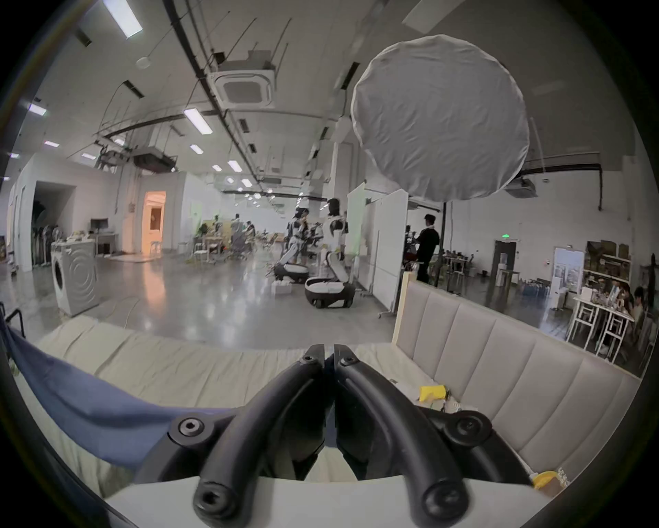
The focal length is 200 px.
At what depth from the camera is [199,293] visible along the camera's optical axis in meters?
2.535

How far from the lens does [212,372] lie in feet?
1.827

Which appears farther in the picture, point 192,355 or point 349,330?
point 349,330

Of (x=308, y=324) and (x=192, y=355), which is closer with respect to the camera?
(x=192, y=355)

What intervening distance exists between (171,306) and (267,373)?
2230 millimetres

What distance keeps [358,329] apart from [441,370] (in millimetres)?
1582

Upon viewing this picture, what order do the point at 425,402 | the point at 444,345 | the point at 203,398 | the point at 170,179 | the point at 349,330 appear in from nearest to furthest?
the point at 203,398 → the point at 425,402 → the point at 444,345 → the point at 349,330 → the point at 170,179

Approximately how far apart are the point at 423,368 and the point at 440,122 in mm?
1055

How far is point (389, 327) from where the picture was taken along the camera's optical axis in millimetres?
2262

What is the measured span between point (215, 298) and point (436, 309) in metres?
2.757

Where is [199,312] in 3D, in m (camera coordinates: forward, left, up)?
(1.981, 1.573, -0.590)

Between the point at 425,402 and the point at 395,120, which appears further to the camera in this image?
the point at 395,120

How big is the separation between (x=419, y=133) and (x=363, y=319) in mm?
2199

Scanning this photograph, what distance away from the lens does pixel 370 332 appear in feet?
6.863

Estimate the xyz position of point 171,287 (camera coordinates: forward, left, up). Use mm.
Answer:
(2509, 2599, -388)

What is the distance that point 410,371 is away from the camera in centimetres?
69.8

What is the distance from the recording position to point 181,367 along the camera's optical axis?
51.8 cm

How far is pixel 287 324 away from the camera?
2.088 m

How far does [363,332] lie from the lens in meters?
2.094

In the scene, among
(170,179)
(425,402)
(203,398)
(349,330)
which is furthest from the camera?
(170,179)

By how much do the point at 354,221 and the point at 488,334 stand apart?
7.525 feet

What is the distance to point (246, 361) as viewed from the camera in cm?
67.6

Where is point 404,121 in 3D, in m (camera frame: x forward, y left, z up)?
(0.661, -0.327, 0.619)
